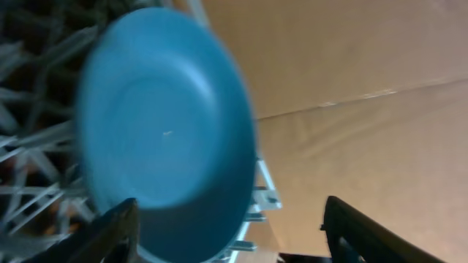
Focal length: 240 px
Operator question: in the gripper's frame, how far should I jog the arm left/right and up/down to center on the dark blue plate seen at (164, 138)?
Left 6.6 centimetres, down 3.2 centimetres
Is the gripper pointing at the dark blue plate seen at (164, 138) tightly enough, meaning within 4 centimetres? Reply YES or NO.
NO
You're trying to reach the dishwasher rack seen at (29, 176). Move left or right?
Left
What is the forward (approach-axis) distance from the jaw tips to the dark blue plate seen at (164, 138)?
13.4 centimetres
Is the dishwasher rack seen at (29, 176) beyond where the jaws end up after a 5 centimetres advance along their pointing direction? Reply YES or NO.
YES
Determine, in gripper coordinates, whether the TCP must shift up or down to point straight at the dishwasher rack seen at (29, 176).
Down
